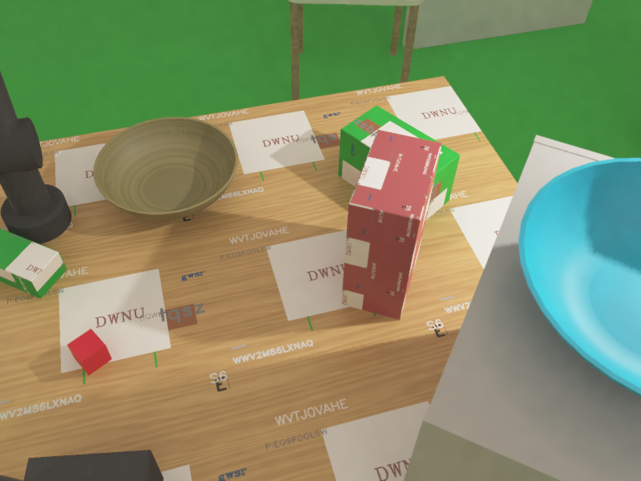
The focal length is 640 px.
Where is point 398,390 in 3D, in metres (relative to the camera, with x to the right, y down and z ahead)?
(0.074, 0.143, 0.610)

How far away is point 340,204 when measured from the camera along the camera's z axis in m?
0.768

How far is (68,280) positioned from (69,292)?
0.054ft

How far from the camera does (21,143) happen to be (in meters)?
0.630

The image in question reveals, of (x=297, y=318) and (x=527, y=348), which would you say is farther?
(x=297, y=318)

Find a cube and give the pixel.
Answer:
(90,351)

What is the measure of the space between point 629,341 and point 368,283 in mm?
309

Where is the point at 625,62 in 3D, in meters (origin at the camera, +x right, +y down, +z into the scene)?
(1.230, -0.716, 2.580)

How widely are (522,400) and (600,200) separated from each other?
14.2cm

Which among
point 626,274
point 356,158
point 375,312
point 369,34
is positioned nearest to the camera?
point 626,274

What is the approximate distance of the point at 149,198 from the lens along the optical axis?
2.502 ft

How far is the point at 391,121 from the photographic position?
2.466 feet

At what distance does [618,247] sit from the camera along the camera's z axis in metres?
0.390

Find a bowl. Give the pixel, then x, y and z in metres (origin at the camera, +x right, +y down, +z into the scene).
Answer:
(166,167), at (-0.192, -0.090, 0.797)

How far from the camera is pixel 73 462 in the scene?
0.494 meters

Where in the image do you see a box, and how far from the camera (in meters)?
(388, 222), 0.558 meters

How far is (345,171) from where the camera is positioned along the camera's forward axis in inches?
30.81

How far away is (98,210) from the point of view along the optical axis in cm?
75.4

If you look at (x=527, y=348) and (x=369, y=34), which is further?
(x=369, y=34)

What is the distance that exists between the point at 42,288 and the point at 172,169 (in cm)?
21.6
